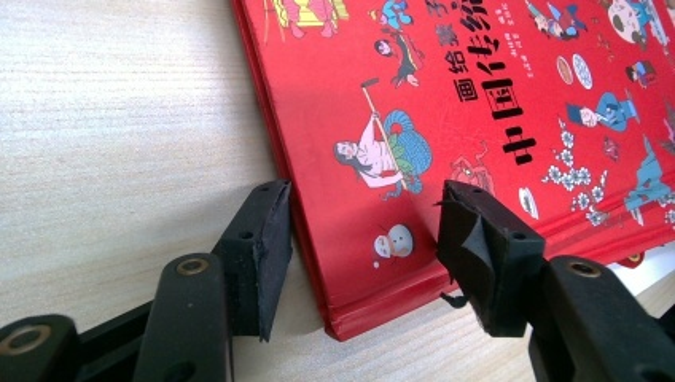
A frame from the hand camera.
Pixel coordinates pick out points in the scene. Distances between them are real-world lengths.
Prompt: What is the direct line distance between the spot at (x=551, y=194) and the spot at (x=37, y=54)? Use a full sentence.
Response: The 3D distance between the spot at (x=551, y=194) and the spot at (x=37, y=54) comes to 19.2 cm.

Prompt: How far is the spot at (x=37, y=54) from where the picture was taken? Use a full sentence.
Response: From the viewpoint of this photo, the spot at (x=37, y=54) is 9.3 cm away.

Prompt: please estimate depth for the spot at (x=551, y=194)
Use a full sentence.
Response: The z-distance from the camera to the spot at (x=551, y=194) is 15.5 cm.

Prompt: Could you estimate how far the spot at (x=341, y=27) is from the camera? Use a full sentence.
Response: The z-distance from the camera to the spot at (x=341, y=27) is 11.8 cm.

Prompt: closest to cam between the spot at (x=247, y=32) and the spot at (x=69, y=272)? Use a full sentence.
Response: Measured from the camera, the closer of the spot at (x=247, y=32) and the spot at (x=69, y=272) is the spot at (x=69, y=272).

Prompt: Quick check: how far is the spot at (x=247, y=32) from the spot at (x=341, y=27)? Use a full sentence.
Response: distance from the spot at (x=247, y=32) to the spot at (x=341, y=27) is roughly 3.2 cm

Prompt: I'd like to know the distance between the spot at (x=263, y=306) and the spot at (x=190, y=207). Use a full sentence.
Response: From the spot at (x=263, y=306) to the spot at (x=190, y=207) it is 4.3 cm.

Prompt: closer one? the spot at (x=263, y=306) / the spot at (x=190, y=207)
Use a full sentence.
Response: In this photo, of the spot at (x=263, y=306) and the spot at (x=190, y=207), the one closer to the camera is the spot at (x=263, y=306).

